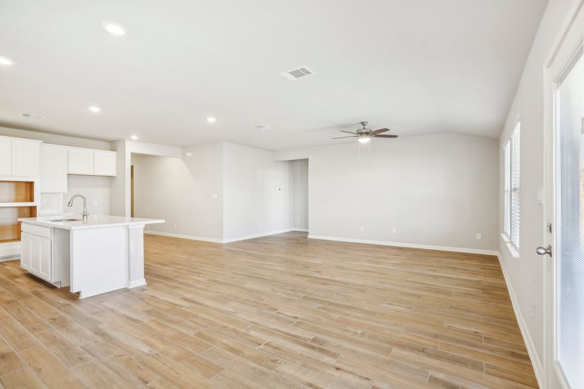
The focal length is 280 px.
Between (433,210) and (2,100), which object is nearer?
(2,100)

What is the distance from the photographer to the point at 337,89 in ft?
12.2

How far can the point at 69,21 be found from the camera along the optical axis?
7.50 feet

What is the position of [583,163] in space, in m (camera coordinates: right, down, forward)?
(1.24, -0.13, 1.21)

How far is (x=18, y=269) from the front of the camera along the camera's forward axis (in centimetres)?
485

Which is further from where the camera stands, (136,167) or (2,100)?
(136,167)

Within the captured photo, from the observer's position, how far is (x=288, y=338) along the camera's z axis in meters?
2.51

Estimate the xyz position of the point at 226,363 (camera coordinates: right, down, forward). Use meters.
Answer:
(-0.49, 1.27, 2.12)

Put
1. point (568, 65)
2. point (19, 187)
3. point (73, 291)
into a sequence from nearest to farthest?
point (568, 65), point (73, 291), point (19, 187)

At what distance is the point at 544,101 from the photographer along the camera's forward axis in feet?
5.88

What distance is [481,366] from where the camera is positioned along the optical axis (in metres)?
2.08

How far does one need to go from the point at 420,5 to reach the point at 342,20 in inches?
22.3

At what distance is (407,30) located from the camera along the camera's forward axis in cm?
233

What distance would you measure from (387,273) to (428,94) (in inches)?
108

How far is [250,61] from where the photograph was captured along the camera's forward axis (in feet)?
9.71

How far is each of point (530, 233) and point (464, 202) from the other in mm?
4314

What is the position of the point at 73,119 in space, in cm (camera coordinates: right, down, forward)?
(-410, -140, 530)

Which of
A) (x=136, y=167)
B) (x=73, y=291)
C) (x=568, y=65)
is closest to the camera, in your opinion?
(x=568, y=65)

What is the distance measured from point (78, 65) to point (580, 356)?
179 inches

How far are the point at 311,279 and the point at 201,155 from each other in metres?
5.21

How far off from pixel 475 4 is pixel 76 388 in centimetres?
367

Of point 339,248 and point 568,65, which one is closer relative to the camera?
point 568,65

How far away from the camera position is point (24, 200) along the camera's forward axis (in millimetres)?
5934
